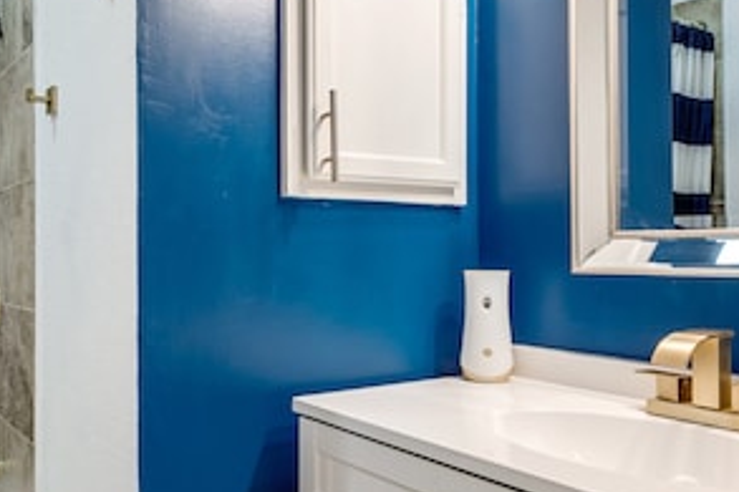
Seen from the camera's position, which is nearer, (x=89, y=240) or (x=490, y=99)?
(x=89, y=240)

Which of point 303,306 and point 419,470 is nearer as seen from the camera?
point 419,470

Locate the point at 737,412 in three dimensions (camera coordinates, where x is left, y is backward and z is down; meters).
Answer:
(-0.51, -1.06, 0.23)

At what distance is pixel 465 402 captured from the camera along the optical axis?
4.00 feet

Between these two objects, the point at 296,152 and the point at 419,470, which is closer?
the point at 419,470

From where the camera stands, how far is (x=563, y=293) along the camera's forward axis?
1.40 meters

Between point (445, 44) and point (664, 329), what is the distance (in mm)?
674

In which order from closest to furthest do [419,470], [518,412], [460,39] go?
[419,470], [518,412], [460,39]

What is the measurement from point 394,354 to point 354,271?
0.63ft

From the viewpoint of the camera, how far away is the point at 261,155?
1191mm

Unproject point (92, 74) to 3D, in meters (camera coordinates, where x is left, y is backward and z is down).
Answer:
(0.54, -1.24, -0.33)

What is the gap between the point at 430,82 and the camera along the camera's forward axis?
1409mm

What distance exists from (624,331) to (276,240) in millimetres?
638

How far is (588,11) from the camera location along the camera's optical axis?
134 cm

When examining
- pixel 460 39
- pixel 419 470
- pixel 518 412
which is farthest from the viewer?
pixel 460 39

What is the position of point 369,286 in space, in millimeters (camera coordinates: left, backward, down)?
(10, -1343, 75)

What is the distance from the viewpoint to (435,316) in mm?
1456

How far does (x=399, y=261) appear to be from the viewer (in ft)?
4.58

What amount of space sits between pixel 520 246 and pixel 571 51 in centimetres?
39

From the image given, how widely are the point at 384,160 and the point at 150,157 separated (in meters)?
0.46

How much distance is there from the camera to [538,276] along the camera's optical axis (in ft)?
4.72

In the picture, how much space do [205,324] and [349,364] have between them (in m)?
0.31

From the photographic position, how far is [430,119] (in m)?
1.41
